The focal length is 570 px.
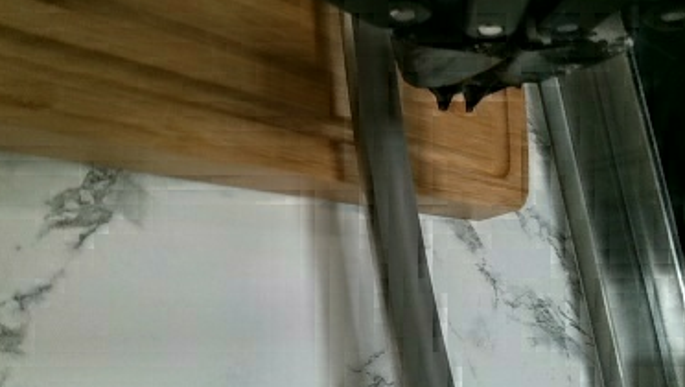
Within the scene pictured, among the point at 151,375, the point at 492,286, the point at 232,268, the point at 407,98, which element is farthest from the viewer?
the point at 492,286

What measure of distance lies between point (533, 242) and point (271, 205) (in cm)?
16.1

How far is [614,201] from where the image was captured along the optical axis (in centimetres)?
30.3

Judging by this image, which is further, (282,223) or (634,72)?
(634,72)

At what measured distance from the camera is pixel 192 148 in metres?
0.16

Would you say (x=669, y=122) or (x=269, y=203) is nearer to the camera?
(x=269, y=203)

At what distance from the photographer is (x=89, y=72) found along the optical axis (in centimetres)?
14.8

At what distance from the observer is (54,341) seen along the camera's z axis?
14.4cm

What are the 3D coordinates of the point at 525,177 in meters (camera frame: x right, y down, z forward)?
(0.087, -0.007, 0.269)

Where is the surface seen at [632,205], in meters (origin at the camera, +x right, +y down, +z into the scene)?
(0.153, 0.006, 0.297)

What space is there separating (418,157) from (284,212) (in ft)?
0.20

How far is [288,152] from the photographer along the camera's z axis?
183 mm

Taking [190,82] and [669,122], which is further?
[669,122]

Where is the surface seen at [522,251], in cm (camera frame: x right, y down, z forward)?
(9.1, 3.0, 28.7)

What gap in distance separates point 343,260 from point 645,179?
0.18m

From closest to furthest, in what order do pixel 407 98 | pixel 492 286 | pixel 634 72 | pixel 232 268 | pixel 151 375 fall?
pixel 151 375, pixel 232 268, pixel 407 98, pixel 492 286, pixel 634 72

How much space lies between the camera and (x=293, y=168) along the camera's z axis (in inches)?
7.19

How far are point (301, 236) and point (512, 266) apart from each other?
128 millimetres

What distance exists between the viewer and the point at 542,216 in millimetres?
307

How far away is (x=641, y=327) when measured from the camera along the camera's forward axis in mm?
292

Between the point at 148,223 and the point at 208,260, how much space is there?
2.1 centimetres

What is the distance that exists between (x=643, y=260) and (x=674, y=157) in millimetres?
61

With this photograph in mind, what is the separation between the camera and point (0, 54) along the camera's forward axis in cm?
13.6
